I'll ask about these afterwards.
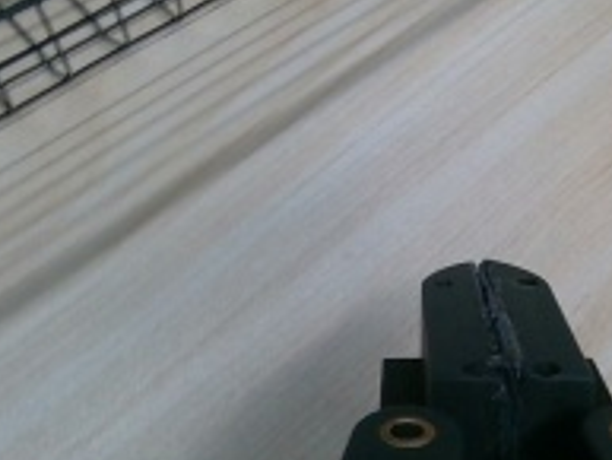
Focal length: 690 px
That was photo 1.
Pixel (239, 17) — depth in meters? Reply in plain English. Pixel (239, 17) sits about 0.167 m away.
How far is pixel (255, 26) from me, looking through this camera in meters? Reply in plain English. About 0.166 m.
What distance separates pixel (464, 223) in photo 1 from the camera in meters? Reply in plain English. It's about 0.141 m away.
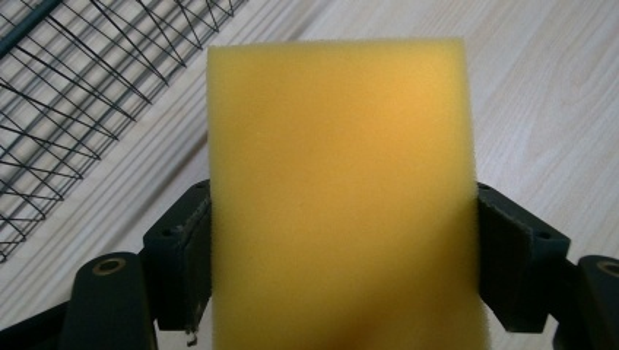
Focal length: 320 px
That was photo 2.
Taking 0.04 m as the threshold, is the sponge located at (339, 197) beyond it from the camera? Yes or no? Yes
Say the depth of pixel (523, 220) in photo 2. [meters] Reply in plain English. The camera is 0.066 m from pixel (523, 220) in photo 2.
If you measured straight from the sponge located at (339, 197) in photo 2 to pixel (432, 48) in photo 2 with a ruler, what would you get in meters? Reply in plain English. Best guess: 0.040 m.
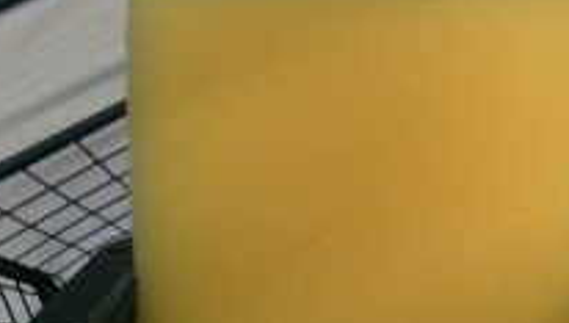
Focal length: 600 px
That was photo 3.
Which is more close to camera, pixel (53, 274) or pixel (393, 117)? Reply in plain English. That would be pixel (393, 117).
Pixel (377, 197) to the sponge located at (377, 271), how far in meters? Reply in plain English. approx 0.009 m
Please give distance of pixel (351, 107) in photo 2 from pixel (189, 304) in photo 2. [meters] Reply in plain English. Looks like 0.054 m.
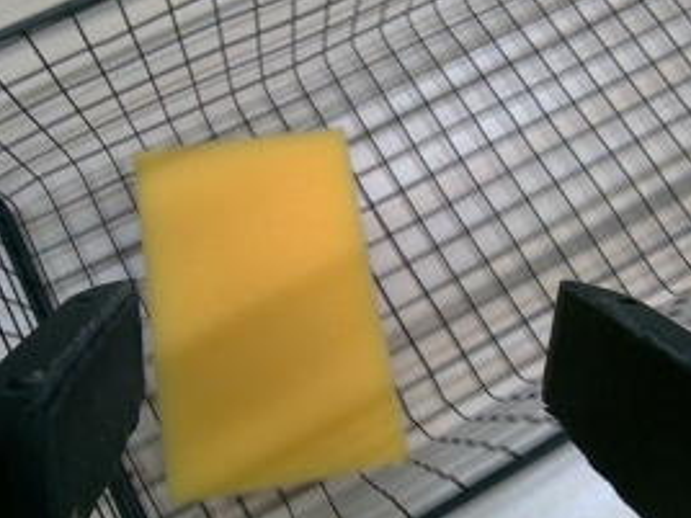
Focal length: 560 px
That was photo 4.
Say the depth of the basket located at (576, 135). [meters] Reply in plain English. Close to 0.227 m.
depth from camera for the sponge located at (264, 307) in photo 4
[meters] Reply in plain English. About 0.166 m.
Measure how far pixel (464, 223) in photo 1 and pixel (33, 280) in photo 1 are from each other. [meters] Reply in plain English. Straight line: 0.084 m.
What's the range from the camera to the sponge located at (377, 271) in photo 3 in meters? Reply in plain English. Roughly 0.070 m.
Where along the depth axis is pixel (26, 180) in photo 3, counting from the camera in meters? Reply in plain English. About 0.216 m.
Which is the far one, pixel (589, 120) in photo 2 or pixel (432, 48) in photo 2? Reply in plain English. Pixel (589, 120) in photo 2 is farther.
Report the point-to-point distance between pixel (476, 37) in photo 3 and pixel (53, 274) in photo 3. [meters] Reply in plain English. My estimate is 0.168 m.
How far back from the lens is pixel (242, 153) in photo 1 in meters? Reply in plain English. About 0.150 m.
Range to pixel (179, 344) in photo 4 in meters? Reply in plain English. Estimated at 0.160 m.
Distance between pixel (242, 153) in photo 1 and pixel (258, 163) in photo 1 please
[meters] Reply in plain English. Somewhere around 0.004 m.
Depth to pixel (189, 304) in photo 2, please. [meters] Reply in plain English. 0.064 m from the camera.
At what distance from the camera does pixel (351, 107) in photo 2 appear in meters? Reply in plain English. Somewhere near 0.071 m.
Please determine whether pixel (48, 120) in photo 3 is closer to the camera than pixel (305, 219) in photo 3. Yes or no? No
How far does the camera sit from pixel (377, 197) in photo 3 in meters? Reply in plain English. Around 0.071 m.
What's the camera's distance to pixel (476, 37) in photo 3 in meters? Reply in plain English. Somewhere near 0.074 m.
